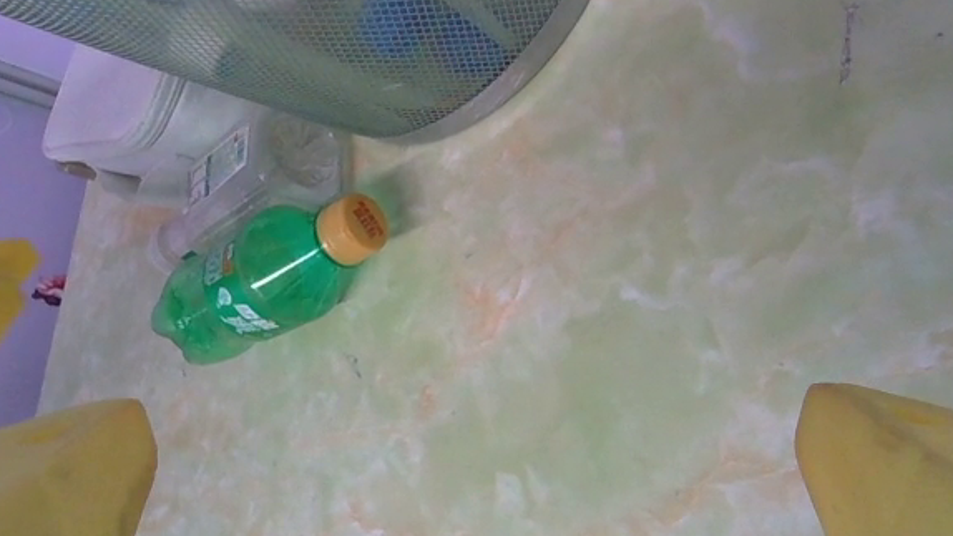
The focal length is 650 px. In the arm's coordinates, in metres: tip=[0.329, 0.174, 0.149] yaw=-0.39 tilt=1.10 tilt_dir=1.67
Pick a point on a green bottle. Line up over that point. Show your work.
Green bottle: pixel (269, 279)
Where the gripper would land: (802, 453)
Offset right in the picture ≈ -0.200 m
Offset up in the picture ≈ 0.086 m
Picture right, in the arm's axes = (cos(yaw), sin(yaw)) = (cos(-0.39), sin(-0.39)) = (0.925, -0.380)
Picture up, in the arm's axes = (-sin(yaw), cos(yaw)) = (0.380, 0.925)
Move = offset right × picture right + offset up × picture up = -0.200 × (0.925, -0.380) + 0.086 × (0.380, 0.925) = (-0.152, 0.156) m
Goal = tip + move = (0.329, 0.174) + (-0.152, 0.156) = (0.177, 0.330) m
Distance to move = √((-0.152)² + 0.156²) = 0.218 m
Lined up before moving (within 0.02 m)? 0.218 ≥ 0.02, so no
